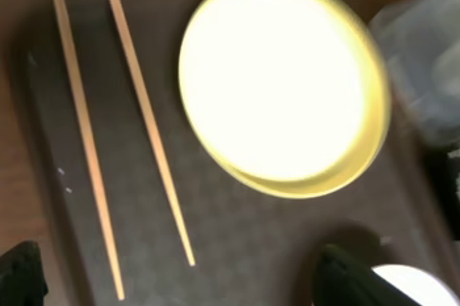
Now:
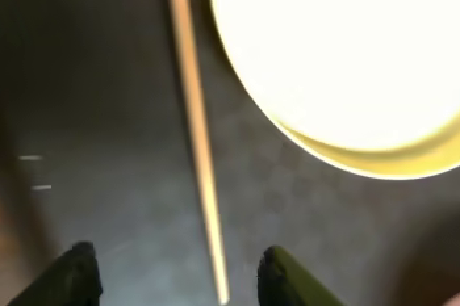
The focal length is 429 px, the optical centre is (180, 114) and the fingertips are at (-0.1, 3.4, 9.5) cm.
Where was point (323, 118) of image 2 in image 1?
[251, 155]
